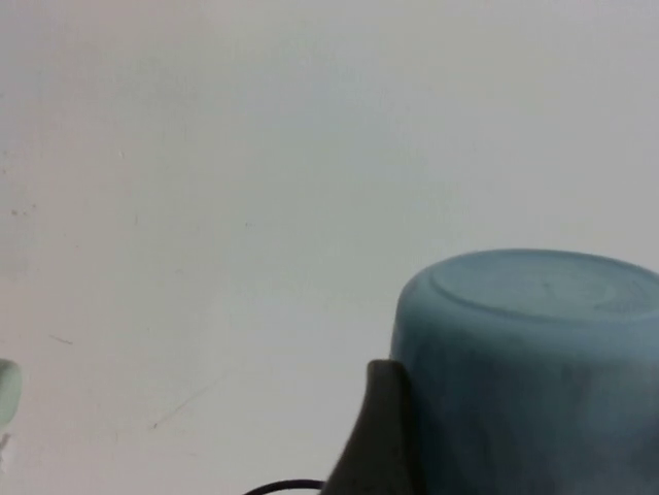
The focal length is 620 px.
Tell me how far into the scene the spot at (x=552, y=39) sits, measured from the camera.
19.6 in
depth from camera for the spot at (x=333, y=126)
20.5 in
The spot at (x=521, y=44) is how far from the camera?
19.7 in
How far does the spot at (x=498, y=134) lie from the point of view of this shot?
20.3 in
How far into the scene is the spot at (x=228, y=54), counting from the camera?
20.1 in
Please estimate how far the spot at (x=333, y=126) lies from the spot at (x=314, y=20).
3.3 in
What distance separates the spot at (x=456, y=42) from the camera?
19.7 in
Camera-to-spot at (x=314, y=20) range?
19.8 in
